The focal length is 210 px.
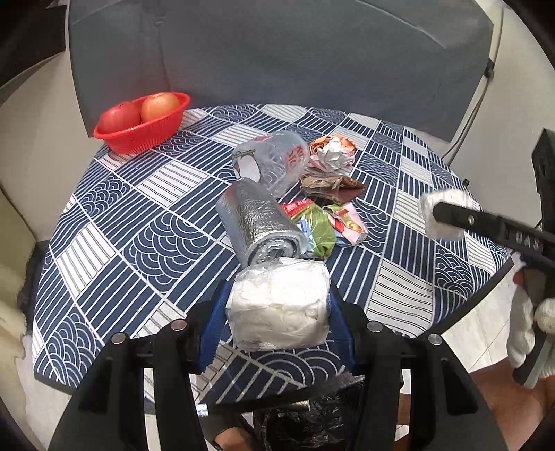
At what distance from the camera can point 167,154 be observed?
0.311 m

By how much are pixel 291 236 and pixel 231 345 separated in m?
0.103

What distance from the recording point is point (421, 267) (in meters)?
0.229

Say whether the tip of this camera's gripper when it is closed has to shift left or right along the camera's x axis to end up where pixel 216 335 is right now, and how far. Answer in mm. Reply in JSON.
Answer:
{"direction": "left", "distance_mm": 28}

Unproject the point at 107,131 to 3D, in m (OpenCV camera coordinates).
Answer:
(-0.306, -0.179, 0.260)

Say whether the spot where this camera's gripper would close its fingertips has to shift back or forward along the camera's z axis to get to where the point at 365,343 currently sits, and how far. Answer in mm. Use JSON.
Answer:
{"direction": "back", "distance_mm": 62}

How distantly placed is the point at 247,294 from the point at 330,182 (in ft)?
0.580

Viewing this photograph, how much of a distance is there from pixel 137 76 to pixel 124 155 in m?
0.205

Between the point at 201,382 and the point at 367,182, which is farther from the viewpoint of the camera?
the point at 367,182

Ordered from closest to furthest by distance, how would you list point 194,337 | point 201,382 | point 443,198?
point 194,337 < point 201,382 < point 443,198

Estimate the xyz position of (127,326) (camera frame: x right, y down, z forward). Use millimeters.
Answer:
(-139, 87, 148)

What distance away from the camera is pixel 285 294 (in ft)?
0.352

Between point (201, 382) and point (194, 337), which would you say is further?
point (201, 382)

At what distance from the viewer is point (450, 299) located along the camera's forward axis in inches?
7.74

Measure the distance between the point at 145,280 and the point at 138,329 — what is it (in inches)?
2.01

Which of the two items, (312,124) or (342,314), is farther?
(312,124)

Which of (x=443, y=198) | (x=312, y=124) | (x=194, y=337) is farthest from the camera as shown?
(x=312, y=124)

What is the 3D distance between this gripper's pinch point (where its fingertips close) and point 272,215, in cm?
6.6

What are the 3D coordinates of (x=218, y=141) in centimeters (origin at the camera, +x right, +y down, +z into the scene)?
(-10.6, -15.9, 34.6)

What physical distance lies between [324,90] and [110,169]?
51.0 centimetres

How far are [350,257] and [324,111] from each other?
0.429 m

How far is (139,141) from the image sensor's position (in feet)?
0.932

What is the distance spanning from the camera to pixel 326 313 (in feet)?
0.345

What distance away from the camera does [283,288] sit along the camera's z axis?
11.0 centimetres

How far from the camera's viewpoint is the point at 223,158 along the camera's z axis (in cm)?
31.6

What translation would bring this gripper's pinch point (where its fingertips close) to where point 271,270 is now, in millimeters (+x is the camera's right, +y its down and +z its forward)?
(-4, -13, -11)

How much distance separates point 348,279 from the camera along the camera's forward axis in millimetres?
209
